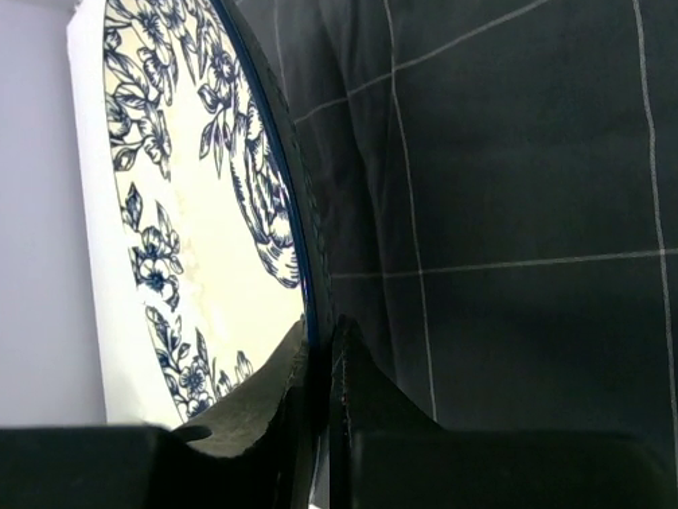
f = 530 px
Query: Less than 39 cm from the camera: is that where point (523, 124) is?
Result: yes
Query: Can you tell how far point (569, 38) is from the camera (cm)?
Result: 17.1 cm
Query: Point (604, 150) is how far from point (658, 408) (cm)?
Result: 8.1 cm
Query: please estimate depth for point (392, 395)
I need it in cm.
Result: 9.0 cm
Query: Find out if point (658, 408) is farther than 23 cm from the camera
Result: no
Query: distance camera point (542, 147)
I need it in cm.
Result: 18.2 cm
